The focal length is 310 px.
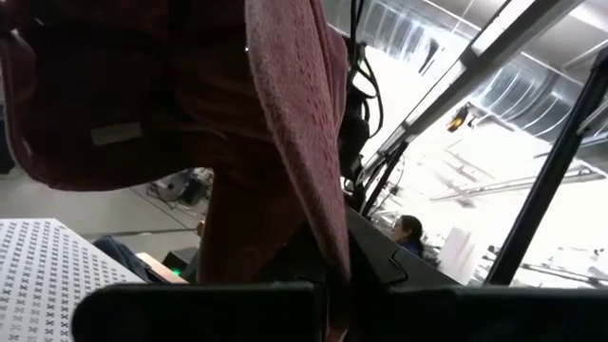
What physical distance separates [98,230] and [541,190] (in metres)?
3.319

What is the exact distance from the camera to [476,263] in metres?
4.141

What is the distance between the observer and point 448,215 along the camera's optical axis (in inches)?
180.06

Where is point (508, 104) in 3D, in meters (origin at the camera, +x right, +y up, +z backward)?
(1.552, 0.533, -2.331)

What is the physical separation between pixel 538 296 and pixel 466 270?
4844 millimetres

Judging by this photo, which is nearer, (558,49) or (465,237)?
(558,49)

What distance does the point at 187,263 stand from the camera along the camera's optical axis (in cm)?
201.4

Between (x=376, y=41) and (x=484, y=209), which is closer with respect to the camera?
(x=376, y=41)

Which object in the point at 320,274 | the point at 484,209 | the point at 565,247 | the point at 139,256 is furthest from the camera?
the point at 484,209

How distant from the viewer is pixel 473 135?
10.829 ft

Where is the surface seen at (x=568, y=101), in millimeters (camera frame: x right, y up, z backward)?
(1820, 502, -2105)

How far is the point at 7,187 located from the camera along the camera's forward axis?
8.495 ft

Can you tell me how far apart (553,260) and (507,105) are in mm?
2050

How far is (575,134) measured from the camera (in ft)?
2.765

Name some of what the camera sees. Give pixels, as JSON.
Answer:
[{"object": "maroon cloth", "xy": [285, 142]}]

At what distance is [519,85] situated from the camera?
2195mm

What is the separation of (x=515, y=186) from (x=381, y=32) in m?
2.343

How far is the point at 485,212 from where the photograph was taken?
168.08 inches
